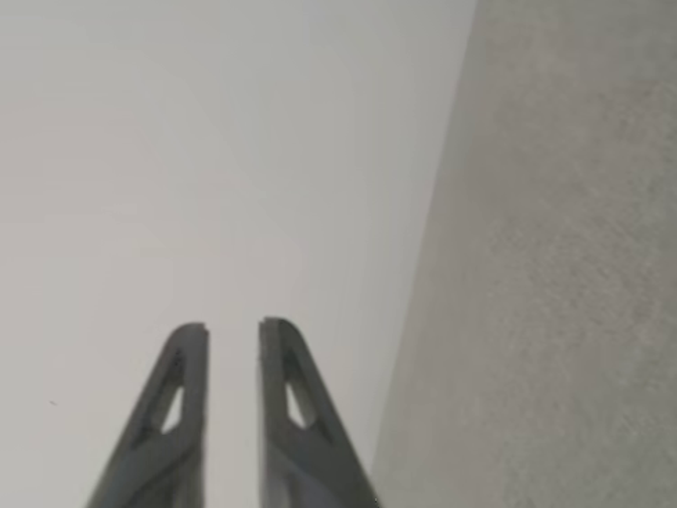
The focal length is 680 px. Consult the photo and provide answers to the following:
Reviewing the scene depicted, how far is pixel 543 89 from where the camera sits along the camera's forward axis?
283mm

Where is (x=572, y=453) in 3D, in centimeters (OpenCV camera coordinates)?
(8.0, 6.9, 25.8)

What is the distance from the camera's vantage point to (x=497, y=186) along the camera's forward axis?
32.3cm

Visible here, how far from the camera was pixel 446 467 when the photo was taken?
38.6cm

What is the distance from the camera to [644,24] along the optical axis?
221 mm

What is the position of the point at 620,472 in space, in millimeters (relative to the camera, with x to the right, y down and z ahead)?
(87, 68, 234)

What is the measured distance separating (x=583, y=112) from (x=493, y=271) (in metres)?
0.095

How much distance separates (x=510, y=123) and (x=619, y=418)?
134 millimetres

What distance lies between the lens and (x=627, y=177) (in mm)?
228

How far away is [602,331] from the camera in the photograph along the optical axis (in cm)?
24.1

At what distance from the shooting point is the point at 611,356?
0.778 feet

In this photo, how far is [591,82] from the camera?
24.9 centimetres

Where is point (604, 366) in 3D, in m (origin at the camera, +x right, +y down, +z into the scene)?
(0.084, 0.036, 0.240)

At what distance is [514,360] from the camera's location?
0.992 feet

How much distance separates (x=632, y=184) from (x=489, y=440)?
0.147 m

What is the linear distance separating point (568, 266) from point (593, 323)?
0.96 inches
